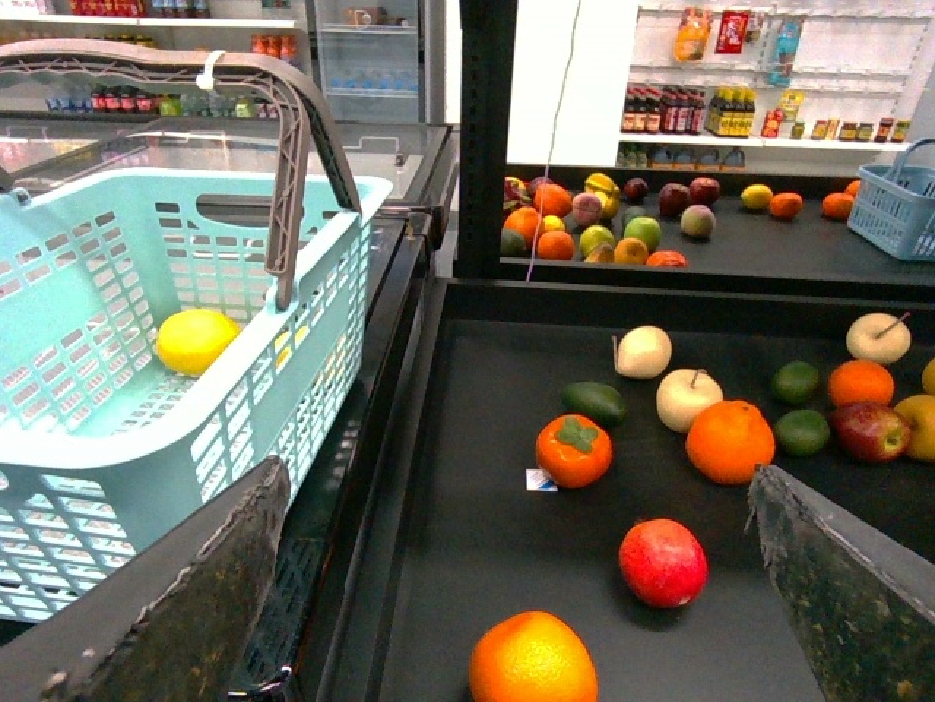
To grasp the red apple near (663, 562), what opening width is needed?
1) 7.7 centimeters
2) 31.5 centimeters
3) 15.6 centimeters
1
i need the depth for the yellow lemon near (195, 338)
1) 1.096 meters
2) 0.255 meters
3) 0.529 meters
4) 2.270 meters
3
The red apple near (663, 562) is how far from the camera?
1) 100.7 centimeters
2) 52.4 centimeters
2
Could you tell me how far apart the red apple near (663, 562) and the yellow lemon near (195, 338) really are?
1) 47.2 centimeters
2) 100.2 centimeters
1
